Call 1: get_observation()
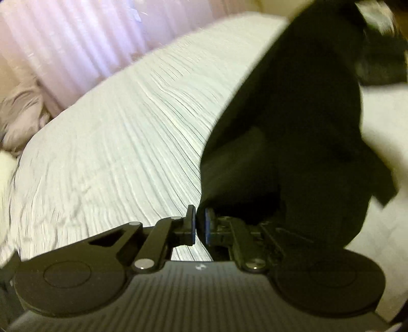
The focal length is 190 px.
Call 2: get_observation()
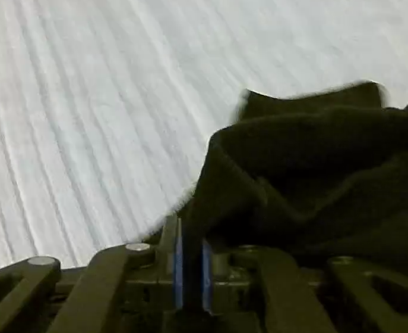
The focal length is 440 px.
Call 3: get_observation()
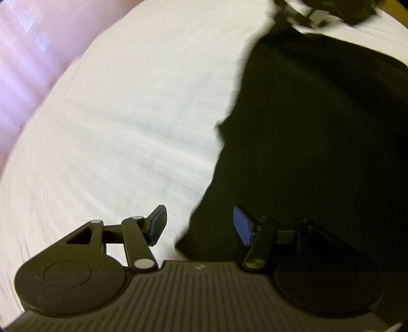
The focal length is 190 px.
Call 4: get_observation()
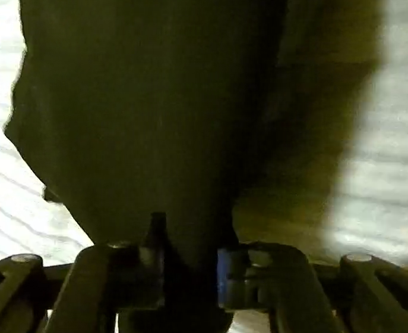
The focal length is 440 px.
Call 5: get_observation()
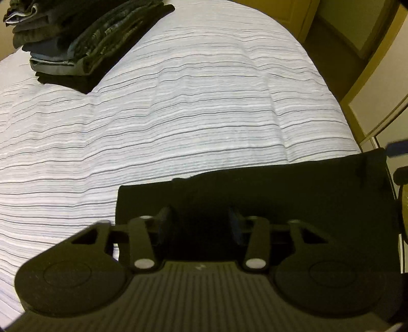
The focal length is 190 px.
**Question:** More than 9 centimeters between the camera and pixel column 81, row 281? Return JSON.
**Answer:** {"estimate": false}

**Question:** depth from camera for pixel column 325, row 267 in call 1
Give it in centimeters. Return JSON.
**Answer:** {"estimate_cm": 5.1}

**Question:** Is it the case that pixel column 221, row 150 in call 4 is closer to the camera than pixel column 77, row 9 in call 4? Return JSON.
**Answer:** {"estimate": true}

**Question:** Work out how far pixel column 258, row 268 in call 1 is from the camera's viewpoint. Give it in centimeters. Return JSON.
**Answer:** {"estimate_cm": 5.9}

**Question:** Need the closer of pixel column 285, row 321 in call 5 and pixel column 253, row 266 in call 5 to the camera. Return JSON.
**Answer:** {"estimate": "pixel column 285, row 321 in call 5"}

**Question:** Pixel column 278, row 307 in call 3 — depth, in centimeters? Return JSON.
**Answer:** {"estimate_cm": 4.1}

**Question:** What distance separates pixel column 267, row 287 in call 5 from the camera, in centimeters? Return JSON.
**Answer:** {"estimate_cm": 5.0}

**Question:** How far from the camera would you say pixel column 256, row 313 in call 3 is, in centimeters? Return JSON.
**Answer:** {"estimate_cm": 4.1}

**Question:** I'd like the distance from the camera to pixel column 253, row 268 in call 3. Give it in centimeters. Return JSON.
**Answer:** {"estimate_cm": 6.0}

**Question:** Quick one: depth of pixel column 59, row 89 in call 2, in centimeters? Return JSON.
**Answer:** {"estimate_cm": 40.1}

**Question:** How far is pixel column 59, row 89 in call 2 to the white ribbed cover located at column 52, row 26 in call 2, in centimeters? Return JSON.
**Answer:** {"estimate_cm": 9.2}

